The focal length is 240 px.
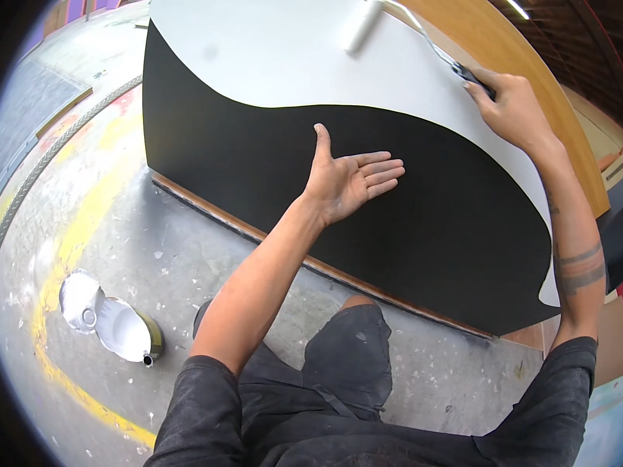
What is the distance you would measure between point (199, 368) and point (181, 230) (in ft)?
2.215

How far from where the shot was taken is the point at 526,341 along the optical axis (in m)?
1.260

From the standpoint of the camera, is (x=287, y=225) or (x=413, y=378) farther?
(x=413, y=378)

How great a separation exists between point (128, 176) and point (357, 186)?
954 millimetres

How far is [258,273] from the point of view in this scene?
1.012ft

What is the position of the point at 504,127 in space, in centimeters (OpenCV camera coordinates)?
(21.4, -12.2, 18.5)

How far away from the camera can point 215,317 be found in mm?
281

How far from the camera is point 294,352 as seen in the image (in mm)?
749

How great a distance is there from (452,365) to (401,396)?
39.5 cm

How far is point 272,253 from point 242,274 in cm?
5.0

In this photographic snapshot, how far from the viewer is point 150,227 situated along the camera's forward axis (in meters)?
0.738

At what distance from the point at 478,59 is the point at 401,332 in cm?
101.4

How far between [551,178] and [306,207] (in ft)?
1.061

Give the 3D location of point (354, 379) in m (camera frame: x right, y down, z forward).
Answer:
(0.091, 0.348, 0.487)

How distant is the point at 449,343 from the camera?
985 millimetres

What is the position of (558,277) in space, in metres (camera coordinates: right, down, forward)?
(0.320, 0.062, 0.182)

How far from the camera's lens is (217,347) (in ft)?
0.876

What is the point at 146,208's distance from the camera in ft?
2.478

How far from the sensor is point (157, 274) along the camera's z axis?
0.682 metres
